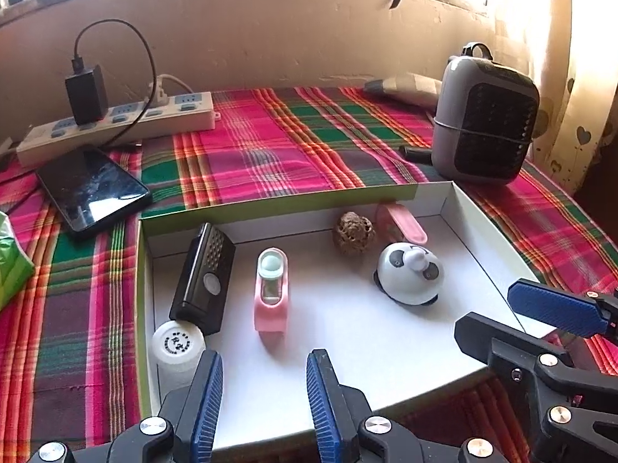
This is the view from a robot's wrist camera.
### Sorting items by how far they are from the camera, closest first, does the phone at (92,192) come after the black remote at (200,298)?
yes

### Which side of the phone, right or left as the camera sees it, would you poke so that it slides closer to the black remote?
left

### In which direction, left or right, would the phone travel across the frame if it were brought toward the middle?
right

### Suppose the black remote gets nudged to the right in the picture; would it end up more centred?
yes

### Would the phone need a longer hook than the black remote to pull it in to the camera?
yes

